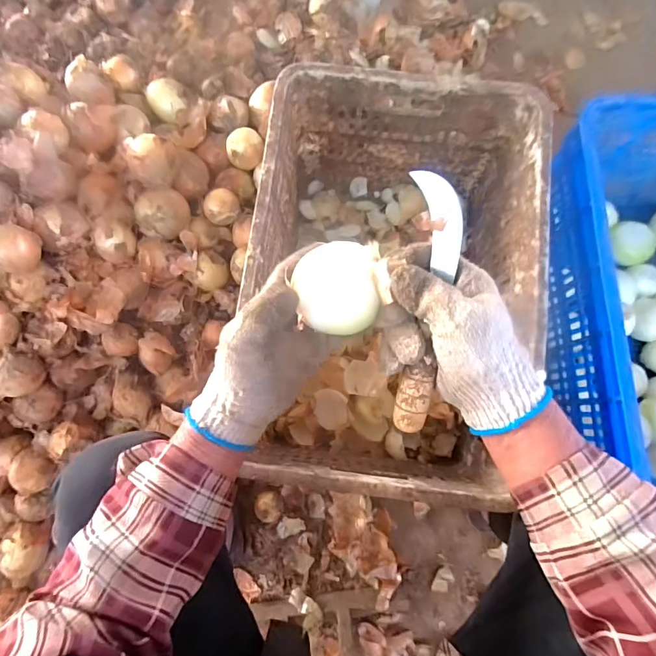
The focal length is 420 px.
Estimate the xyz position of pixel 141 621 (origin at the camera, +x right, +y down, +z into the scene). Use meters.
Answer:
(-0.116, 0.182, 0.263)

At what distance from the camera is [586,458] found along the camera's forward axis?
0.854 ft

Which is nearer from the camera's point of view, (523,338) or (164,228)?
(523,338)

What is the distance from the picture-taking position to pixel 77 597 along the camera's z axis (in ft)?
0.84

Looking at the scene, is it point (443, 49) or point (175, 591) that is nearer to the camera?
point (175, 591)

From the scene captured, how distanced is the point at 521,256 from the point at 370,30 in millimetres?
604

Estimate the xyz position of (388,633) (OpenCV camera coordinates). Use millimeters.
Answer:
(97, 495, 685)

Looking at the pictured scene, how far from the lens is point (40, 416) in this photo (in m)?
0.66

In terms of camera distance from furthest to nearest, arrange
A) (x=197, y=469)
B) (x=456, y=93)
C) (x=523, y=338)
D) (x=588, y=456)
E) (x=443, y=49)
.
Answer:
(x=443, y=49)
(x=456, y=93)
(x=523, y=338)
(x=197, y=469)
(x=588, y=456)

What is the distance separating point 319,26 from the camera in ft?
2.71

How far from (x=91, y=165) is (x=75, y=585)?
61.1 cm

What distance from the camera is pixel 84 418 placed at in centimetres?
66.1

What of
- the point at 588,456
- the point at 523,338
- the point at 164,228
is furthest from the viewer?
the point at 164,228

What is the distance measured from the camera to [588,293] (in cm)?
56.7

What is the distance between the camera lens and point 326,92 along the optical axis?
0.59m

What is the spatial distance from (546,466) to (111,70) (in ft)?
2.92

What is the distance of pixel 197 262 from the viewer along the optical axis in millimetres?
694

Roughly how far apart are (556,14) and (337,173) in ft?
2.07

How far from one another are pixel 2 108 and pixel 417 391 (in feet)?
2.38

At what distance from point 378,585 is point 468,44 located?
1.03 meters

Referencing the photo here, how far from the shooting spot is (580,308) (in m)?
0.59

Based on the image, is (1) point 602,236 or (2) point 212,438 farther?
(1) point 602,236

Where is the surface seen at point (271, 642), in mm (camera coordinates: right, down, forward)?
(-50, 275, 371)
